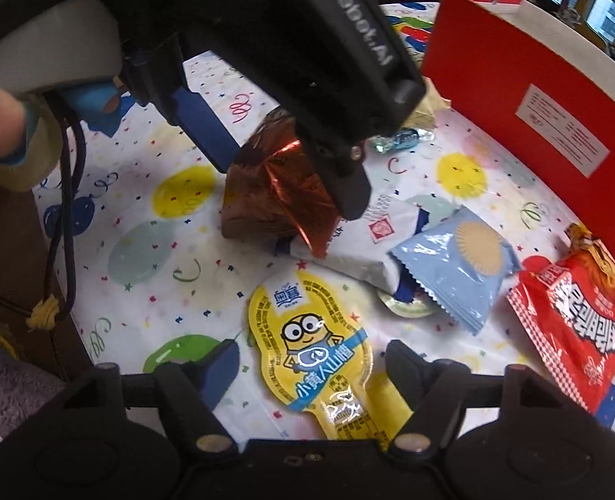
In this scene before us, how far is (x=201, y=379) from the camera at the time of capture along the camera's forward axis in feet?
0.313

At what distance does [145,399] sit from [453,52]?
0.314 metres

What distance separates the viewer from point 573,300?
15.5 centimetres

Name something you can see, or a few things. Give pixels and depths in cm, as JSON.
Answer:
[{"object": "Oreo bag", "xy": [272, 199], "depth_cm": 14.2}, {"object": "light blue packet", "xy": [458, 263], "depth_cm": 16.7}, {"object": "yellow minion packet", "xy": [313, 344], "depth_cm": 15.7}, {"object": "red packet", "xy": [580, 322], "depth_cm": 15.0}, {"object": "white packet", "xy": [367, 240], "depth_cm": 17.6}]

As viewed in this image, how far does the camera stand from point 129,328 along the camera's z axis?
0.540 feet

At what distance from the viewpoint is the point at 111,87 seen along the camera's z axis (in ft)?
0.284

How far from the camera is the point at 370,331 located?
0.560ft

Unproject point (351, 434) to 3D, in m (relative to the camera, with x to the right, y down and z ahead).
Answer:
(0.020, 0.085, 0.139)

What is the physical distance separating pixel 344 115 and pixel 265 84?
2.3 cm

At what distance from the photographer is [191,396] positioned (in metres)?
0.072

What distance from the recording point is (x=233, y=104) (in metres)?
0.262

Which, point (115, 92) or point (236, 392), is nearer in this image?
point (115, 92)

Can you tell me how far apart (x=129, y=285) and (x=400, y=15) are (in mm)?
499

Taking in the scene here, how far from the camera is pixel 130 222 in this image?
199mm

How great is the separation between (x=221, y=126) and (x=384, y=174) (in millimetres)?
117

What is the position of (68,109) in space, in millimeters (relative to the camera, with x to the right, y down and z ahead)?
(-78, -47, 83)

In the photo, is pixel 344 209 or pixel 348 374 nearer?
pixel 344 209

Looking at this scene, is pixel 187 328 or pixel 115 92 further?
pixel 187 328
